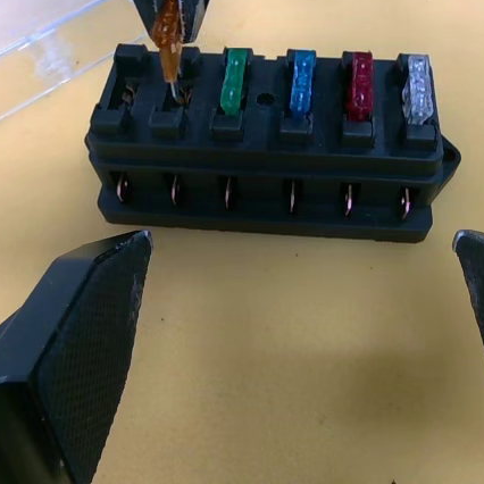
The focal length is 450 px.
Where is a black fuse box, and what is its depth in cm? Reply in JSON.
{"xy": [259, 168], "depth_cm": 11.4}
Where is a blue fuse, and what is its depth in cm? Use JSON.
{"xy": [305, 58], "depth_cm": 11.5}
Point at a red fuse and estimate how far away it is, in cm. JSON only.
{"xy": [360, 81], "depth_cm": 11.0}
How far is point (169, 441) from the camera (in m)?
0.10
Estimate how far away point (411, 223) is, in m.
0.12
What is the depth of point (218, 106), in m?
0.11
